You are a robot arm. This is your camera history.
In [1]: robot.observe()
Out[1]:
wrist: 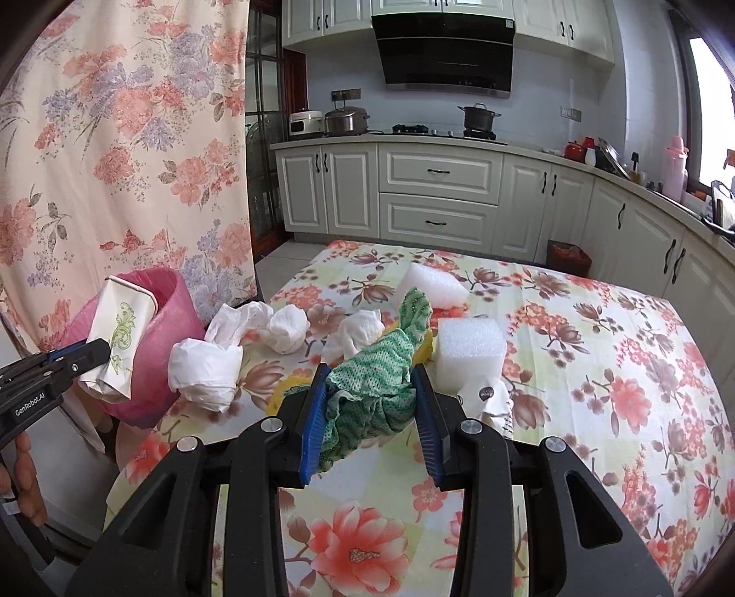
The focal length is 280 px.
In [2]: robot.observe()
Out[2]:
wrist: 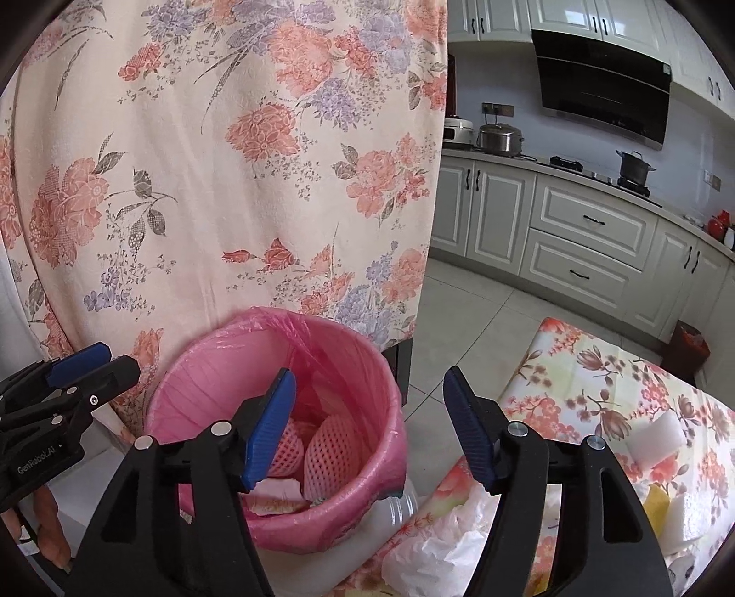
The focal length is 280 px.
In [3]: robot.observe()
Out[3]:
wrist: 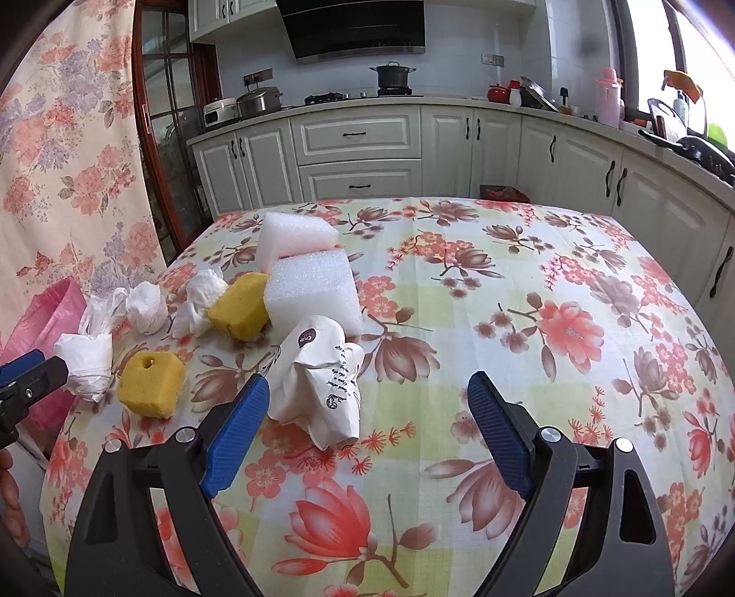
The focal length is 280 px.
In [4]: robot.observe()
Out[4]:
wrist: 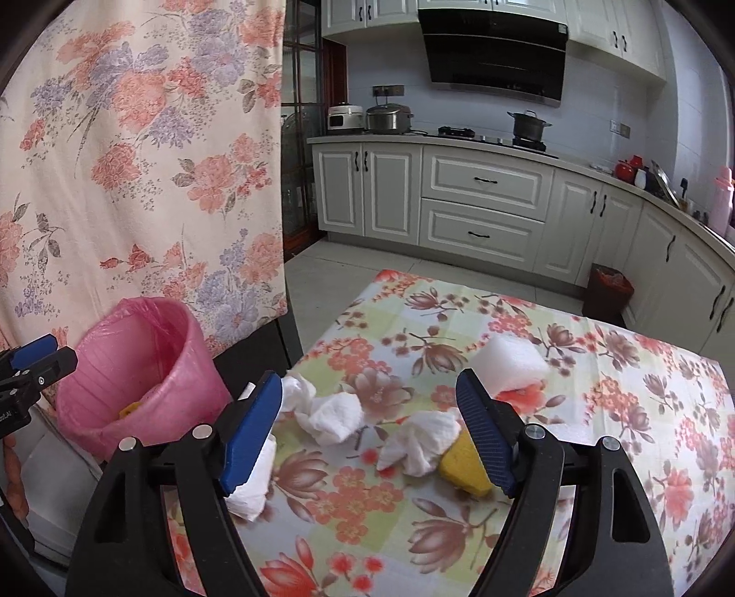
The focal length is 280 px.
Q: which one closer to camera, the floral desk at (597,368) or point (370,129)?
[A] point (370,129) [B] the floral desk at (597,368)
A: B
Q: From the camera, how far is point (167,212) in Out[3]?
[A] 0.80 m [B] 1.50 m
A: B
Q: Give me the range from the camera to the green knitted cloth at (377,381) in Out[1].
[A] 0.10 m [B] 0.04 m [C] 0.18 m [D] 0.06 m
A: A
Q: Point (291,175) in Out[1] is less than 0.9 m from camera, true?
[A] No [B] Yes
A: A
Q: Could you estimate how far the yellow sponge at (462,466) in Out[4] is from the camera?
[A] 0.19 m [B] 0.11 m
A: A
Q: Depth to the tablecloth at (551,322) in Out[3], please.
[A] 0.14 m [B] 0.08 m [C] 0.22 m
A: C
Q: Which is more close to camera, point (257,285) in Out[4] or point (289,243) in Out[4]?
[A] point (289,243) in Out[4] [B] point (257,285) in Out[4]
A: B
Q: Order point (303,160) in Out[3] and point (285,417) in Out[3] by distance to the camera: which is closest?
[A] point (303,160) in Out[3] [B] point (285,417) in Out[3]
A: B
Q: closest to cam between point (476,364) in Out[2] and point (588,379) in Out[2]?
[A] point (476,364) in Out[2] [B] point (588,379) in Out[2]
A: B
